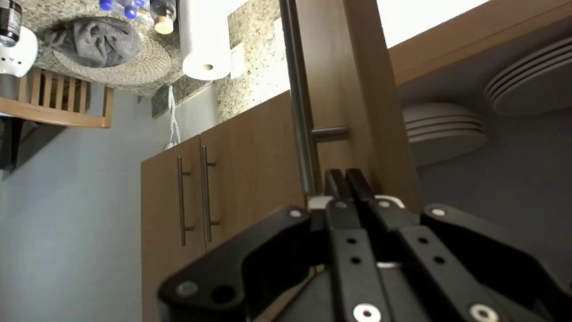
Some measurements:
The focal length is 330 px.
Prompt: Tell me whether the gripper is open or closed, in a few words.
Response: It looks closed.

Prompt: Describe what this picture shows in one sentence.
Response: A tilted view of a kitchen shows a black gripper in front of wooden cabinets with metal handles, with stacked white plates on the right and a speckled countertop holding a paper roll and a grey cloth at the top left.

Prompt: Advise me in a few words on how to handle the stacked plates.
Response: Lift gently, keeping them level.

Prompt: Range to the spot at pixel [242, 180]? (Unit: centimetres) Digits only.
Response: 65.1

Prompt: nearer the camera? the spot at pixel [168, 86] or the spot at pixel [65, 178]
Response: spot at pixel [168, 86]

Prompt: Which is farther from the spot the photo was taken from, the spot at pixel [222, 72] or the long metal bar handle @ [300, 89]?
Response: spot at pixel [222, 72]

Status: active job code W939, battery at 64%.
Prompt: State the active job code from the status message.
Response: The active job code is W939.

